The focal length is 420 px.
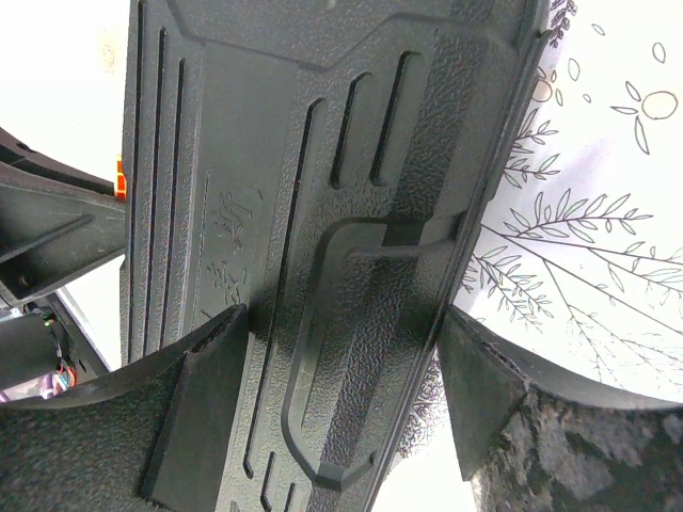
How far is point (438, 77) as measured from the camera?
0.299 ft

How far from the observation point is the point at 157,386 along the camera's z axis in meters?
0.077

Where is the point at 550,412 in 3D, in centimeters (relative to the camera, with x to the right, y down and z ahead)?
(3.2, 2.4, 6.5)

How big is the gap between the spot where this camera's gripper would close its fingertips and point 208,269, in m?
0.052

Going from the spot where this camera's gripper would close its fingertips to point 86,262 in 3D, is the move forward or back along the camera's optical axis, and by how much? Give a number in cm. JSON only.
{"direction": "forward", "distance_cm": 6.4}

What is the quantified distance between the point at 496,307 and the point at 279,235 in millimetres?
87

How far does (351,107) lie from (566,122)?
0.247ft

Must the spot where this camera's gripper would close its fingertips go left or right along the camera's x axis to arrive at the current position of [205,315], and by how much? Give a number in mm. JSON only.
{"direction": "left", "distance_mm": 53}

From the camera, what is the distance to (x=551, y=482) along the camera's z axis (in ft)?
0.218

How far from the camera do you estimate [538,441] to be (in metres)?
0.068

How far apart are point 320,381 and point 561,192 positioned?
0.327ft

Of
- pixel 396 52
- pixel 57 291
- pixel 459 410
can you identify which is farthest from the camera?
pixel 57 291

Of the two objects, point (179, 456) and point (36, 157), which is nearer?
point (179, 456)

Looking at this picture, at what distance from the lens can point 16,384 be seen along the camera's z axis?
1.246 ft

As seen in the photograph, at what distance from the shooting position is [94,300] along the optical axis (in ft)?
1.192

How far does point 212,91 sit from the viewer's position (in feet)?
0.435

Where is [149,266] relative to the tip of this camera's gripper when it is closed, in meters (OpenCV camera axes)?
(-0.082, -0.016, 0.027)

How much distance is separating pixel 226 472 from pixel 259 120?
139 millimetres

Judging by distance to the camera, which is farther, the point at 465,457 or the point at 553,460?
the point at 465,457

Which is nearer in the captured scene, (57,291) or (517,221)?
(517,221)

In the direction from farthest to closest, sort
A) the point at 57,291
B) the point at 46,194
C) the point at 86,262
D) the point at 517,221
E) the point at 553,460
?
the point at 57,291, the point at 86,262, the point at 46,194, the point at 517,221, the point at 553,460

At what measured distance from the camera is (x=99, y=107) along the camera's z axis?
0.295m

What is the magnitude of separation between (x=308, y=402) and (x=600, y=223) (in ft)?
0.360

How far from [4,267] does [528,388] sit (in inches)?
9.14

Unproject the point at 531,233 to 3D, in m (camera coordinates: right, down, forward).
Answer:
(0.065, -0.010, 0.146)

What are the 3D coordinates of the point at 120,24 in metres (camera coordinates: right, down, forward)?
(-0.142, -0.150, 0.260)

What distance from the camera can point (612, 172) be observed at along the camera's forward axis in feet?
0.421
